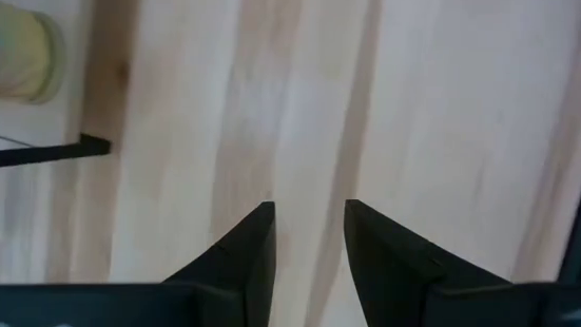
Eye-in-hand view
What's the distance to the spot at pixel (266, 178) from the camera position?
25 cm.
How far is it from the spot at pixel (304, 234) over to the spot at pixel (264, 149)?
7 cm.
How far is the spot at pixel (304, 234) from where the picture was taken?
25 cm.
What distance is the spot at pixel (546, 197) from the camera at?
21 cm.
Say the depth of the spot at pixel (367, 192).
23 cm.
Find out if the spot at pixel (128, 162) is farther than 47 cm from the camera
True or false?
False.
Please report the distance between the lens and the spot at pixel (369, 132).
23 cm.
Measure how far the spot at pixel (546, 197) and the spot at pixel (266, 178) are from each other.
18 cm.
